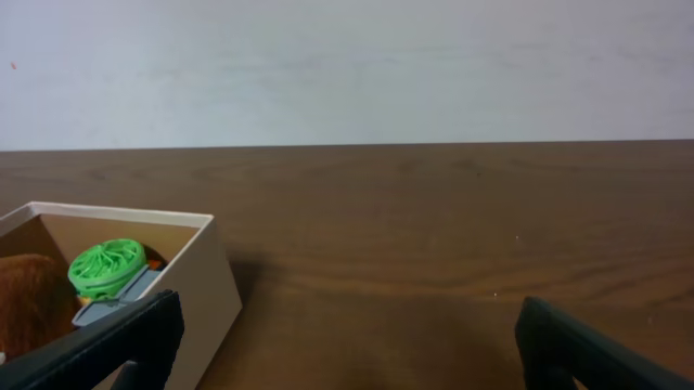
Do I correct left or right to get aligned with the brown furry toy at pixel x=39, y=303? Left.
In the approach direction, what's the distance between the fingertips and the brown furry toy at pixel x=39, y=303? Roughly 115 mm.
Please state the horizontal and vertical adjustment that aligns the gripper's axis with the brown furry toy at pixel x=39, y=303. Left 212 mm and down 100 mm.
